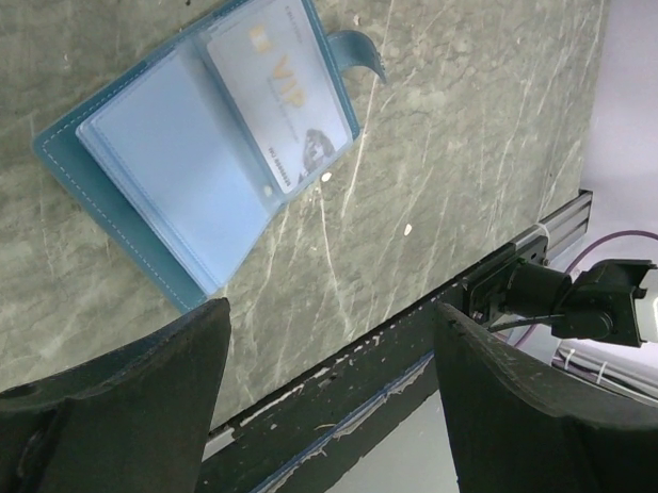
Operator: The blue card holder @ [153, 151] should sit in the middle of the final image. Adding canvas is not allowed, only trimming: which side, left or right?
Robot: right
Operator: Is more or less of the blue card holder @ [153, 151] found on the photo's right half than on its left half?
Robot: less
